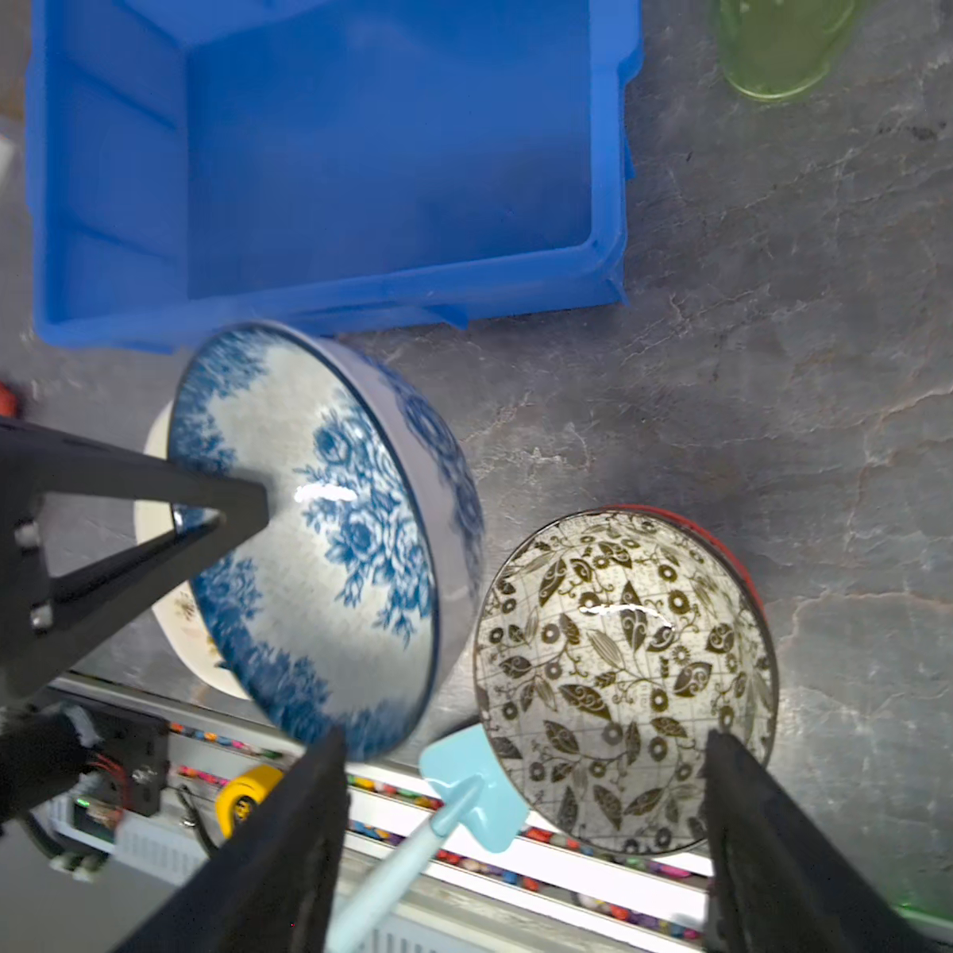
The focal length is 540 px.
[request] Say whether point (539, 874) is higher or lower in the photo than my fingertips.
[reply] lower
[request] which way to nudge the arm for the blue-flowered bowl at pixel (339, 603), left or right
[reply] left
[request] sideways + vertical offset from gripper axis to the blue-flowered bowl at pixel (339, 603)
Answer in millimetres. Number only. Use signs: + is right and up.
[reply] [-65, -43]
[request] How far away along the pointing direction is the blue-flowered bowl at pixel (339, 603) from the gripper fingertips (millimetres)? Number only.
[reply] 90
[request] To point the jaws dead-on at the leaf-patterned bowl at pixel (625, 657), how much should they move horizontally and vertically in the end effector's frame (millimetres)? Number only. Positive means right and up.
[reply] [49, -101]
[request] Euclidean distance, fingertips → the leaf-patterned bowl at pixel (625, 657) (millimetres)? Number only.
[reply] 165
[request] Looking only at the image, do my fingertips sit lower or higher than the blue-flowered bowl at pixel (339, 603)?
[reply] lower
